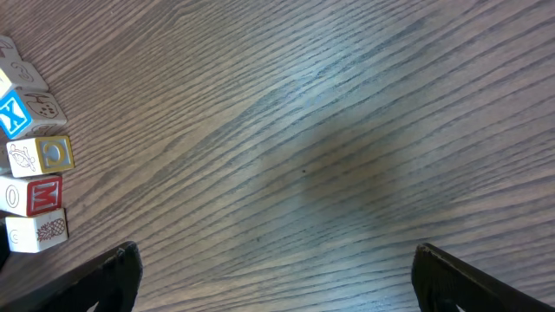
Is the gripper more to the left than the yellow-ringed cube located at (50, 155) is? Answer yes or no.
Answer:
no
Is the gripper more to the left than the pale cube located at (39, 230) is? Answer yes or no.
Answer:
no
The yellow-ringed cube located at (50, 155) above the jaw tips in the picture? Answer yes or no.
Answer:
yes
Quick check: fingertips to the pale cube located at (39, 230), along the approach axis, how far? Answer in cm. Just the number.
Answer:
11.5
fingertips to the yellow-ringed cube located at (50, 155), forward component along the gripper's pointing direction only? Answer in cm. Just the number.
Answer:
13.7
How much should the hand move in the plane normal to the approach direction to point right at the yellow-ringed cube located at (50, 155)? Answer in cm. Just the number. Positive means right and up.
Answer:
(-18.7, -2.5)
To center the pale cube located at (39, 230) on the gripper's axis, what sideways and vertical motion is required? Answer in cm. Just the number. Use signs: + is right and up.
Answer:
(-20.1, -8.5)
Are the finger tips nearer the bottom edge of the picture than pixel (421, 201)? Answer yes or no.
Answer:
yes
